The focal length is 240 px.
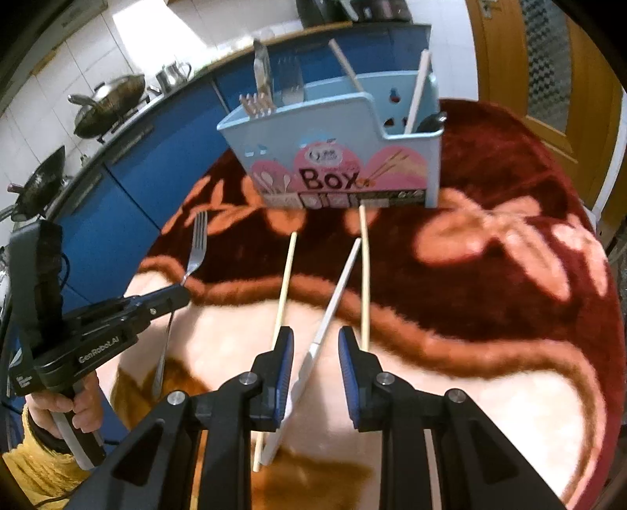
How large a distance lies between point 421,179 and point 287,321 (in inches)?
6.11

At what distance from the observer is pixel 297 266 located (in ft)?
0.638

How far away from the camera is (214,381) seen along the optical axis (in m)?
0.160

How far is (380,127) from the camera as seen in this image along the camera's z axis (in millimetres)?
143

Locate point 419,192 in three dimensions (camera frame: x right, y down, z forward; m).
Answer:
(0.091, -0.070, 0.186)

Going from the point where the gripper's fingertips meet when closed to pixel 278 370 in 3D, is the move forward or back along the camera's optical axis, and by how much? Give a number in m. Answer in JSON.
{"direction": "back", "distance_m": 0.043}

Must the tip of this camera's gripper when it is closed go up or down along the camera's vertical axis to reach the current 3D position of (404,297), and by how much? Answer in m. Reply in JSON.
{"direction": "up", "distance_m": 0.020}

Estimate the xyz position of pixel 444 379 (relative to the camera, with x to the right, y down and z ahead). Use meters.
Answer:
(0.076, 0.062, 0.115)

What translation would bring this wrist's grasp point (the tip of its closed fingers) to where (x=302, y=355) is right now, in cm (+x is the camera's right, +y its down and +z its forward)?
(-0.9, 1.8, 2.3)

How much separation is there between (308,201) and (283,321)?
12.3 cm

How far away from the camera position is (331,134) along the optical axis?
0.157 meters

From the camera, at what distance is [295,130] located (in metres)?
0.161

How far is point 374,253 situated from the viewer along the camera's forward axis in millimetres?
179

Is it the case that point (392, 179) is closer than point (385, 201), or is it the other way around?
point (392, 179)

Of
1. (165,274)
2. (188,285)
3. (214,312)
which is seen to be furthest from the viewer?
(165,274)

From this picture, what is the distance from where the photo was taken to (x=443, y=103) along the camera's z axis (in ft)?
1.005

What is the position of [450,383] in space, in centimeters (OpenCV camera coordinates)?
(7.9, 6.4, 11.2)

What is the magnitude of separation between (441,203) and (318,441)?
0.753 ft

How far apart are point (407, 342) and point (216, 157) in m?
0.726

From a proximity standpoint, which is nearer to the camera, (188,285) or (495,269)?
(495,269)

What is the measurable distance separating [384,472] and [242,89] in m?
0.814

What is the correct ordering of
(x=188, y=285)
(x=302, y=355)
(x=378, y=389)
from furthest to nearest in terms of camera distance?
(x=188, y=285), (x=302, y=355), (x=378, y=389)

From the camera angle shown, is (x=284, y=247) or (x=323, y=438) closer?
(x=323, y=438)

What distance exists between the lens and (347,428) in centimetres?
11.8

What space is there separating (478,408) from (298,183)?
0.699 feet

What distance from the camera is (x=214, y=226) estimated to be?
0.270m

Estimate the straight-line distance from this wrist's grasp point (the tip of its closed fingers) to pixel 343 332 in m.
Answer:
0.021
